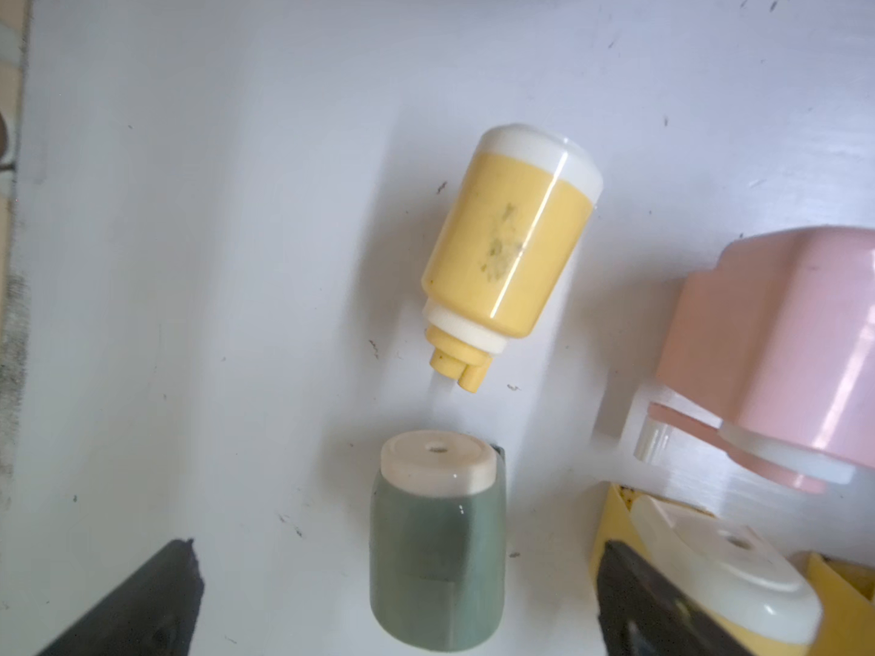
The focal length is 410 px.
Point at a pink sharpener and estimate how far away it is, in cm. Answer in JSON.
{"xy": [825, 335], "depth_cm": 11.7}
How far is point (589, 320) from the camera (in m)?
0.201
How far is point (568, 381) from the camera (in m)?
0.206
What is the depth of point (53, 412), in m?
0.304
